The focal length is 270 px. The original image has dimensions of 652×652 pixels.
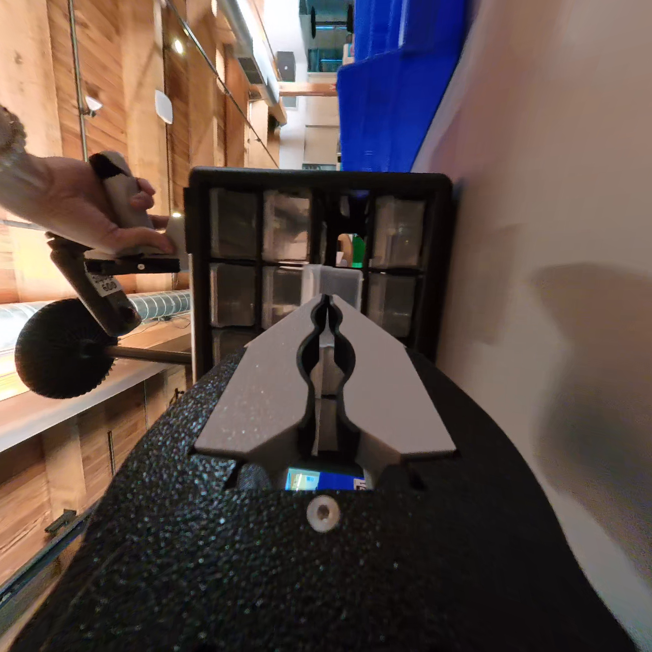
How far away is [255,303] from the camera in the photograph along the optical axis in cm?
24.3

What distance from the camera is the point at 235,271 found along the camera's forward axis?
0.773 ft

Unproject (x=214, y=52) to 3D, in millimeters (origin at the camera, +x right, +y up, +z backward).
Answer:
(-1628, 3976, -3981)

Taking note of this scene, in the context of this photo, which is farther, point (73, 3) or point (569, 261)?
point (73, 3)

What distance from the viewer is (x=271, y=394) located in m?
0.079

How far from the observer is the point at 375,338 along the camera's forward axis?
0.102 m

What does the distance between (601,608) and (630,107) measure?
0.393ft

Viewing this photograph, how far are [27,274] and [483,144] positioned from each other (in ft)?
10.396

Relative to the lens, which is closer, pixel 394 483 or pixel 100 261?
pixel 394 483

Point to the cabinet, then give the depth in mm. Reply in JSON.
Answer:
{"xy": [442, 226], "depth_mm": 207}

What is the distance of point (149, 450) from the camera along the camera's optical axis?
0.064 meters

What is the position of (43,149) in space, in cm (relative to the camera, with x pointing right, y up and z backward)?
(-204.2, 127.7, -197.6)

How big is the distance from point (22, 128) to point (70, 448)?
3267 millimetres

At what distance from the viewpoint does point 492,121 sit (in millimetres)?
161

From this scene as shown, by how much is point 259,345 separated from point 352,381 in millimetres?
36

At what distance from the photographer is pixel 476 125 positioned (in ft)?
0.603

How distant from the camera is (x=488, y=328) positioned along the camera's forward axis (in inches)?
5.74

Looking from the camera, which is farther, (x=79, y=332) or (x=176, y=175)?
(x=176, y=175)

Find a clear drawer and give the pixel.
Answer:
[333,285]
